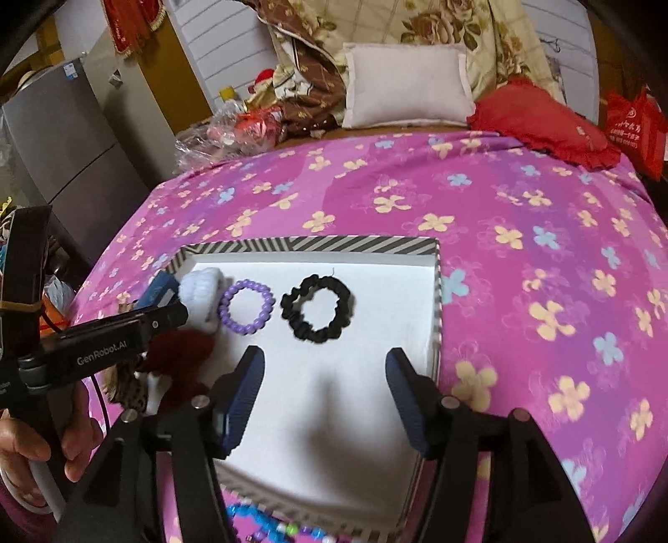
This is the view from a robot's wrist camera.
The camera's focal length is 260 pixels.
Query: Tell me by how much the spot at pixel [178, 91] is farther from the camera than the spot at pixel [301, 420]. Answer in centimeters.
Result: About 68.8 cm
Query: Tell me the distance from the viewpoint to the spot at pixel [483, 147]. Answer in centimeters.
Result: About 33.6 cm
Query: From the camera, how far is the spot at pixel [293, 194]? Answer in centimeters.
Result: About 36.7 cm
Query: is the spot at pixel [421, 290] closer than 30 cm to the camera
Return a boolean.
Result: True
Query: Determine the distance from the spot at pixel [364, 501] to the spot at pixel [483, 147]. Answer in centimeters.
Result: About 51.2 cm
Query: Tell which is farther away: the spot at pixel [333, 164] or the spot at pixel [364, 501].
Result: The spot at pixel [333, 164]
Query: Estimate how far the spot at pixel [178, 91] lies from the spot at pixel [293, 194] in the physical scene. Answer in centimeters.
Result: About 120.2 cm
